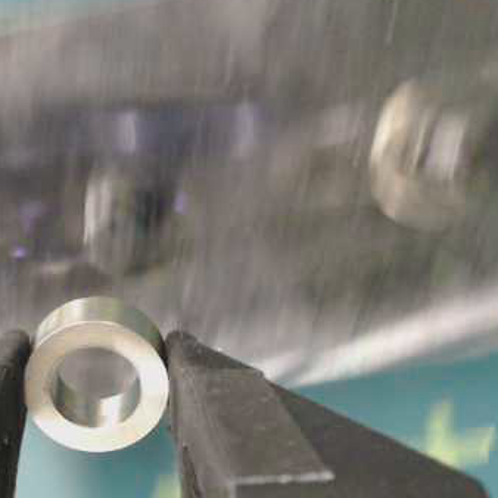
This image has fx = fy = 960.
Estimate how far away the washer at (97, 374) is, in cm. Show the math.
Actual span ≈ 2.6 cm
Opposite edges: (97, 298), (97, 451)
Span in pixels = 451 - 298 = 153 px
Distance = focal length * actual span / span in pixels = 960 * 2.6 / 153 = 16.3 cm
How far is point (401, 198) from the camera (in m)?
0.21
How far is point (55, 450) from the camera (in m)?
0.28
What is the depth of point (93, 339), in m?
0.16
